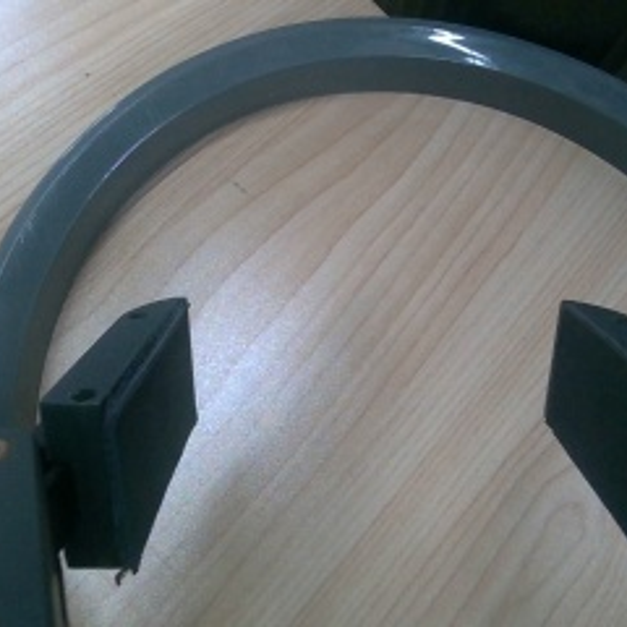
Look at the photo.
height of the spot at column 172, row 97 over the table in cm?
1.7 centimetres.
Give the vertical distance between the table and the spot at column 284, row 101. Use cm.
0.0 centimetres.
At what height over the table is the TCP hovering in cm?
5.0 centimetres.
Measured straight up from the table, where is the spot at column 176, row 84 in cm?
1.8 centimetres.
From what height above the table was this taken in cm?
15.5 centimetres.
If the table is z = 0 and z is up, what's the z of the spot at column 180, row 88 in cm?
1.7 centimetres.
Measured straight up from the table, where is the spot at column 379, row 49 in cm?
1.6 centimetres.
